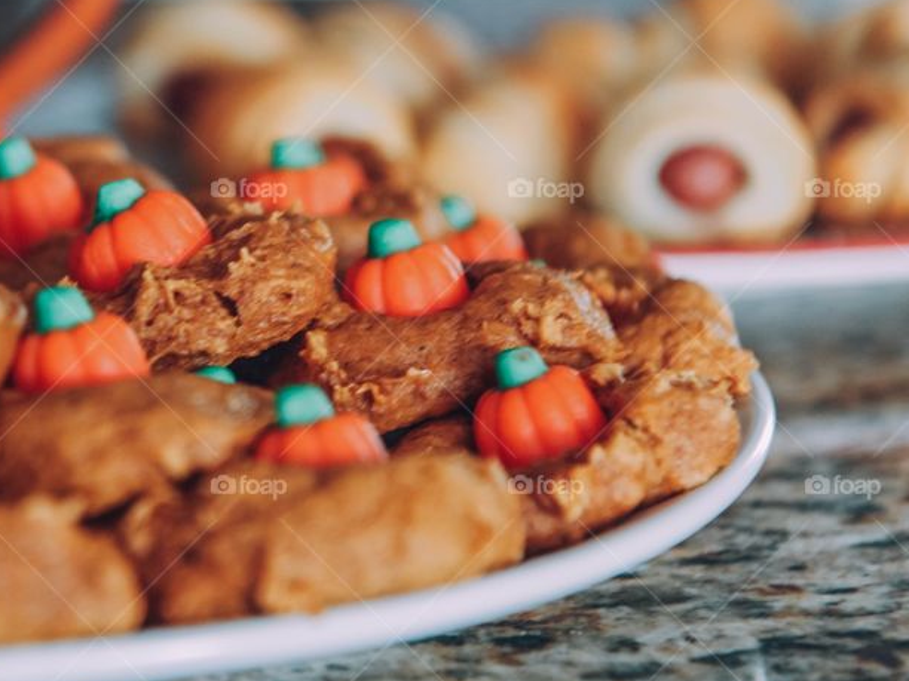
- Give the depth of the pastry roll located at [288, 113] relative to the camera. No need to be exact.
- 21 inches
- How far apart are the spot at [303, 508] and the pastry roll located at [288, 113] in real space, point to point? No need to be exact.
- 9 inches
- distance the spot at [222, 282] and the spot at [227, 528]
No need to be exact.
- 2 inches
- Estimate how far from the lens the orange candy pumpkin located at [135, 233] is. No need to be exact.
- 14 inches
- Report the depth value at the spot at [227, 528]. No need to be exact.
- 12 inches
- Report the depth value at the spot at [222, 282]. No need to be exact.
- 14 inches
